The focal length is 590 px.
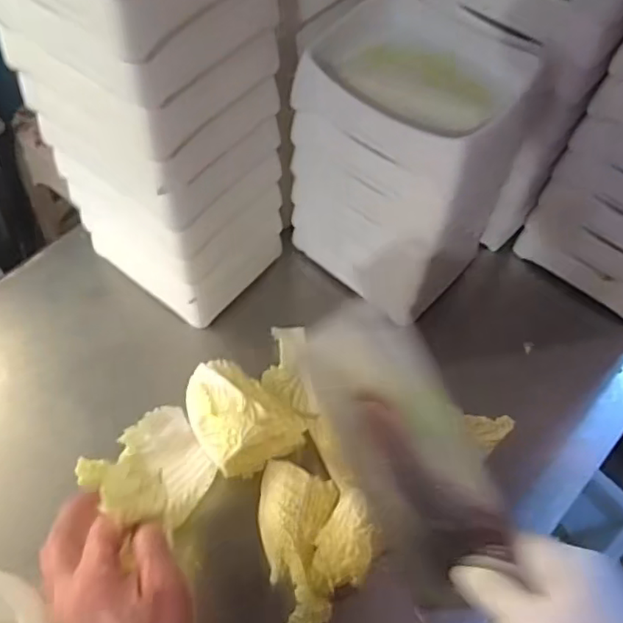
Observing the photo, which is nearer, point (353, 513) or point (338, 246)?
point (353, 513)

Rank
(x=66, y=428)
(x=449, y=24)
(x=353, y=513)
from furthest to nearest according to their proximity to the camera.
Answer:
(x=66, y=428)
(x=449, y=24)
(x=353, y=513)

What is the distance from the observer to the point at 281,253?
0.626 m

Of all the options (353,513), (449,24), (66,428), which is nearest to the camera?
(353,513)

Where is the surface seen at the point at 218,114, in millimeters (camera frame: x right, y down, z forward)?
(-65, -131, 416)

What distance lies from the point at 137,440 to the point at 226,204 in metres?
0.211

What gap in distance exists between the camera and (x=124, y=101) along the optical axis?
0.370 m

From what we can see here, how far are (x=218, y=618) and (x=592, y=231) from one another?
0.469 metres

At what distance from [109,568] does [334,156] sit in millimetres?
346

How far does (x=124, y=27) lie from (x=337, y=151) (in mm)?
203

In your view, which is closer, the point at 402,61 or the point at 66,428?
the point at 402,61

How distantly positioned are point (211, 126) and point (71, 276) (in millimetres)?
265

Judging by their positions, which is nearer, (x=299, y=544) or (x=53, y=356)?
(x=299, y=544)

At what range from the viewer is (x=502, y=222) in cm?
60.7

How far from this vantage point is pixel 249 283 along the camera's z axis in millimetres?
592

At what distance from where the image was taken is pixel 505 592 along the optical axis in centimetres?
31.5

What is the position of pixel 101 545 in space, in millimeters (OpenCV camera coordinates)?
(-127, 142, 338)

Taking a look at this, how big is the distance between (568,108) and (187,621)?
1.556 ft

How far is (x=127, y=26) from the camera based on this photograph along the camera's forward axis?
320mm

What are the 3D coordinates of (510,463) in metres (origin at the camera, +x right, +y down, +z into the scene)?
(0.240, 0.190, 0.703)

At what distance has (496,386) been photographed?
0.712 meters

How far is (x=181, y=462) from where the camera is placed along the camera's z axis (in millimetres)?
484

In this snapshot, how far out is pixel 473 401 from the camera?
2.399 feet
